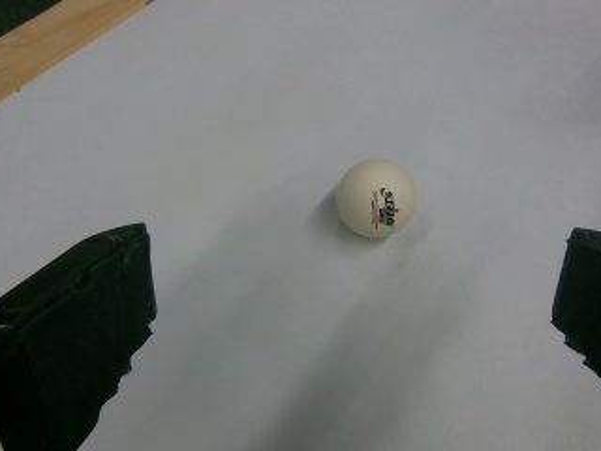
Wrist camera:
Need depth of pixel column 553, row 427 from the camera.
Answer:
Pixel column 553, row 427 sits about 17.1 centimetres away.
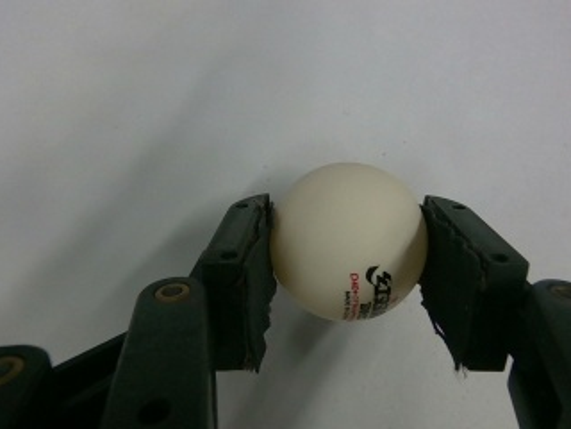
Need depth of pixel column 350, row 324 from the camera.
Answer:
Pixel column 350, row 324 sits about 12.4 centimetres away.
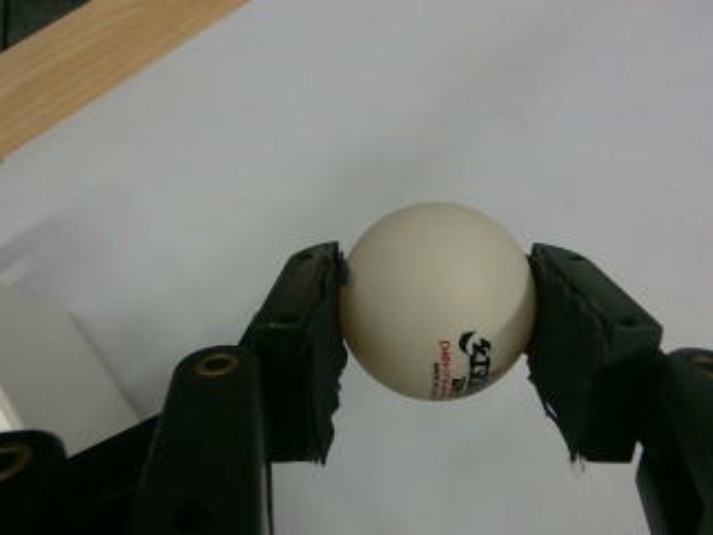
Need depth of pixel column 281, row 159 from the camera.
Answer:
Pixel column 281, row 159 sits about 28.3 centimetres away.
